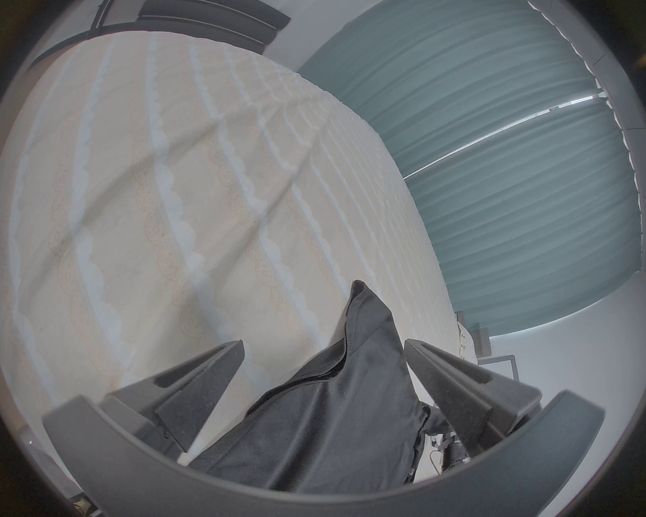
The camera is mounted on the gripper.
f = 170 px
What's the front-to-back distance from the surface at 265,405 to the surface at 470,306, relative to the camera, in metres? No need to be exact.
1.15 meters.
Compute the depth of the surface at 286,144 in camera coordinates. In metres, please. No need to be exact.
0.23 meters.
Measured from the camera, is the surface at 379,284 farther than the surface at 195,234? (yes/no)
Yes.
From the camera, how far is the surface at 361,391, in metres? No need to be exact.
0.19 meters.
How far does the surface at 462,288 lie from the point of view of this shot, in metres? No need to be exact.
1.26 meters.
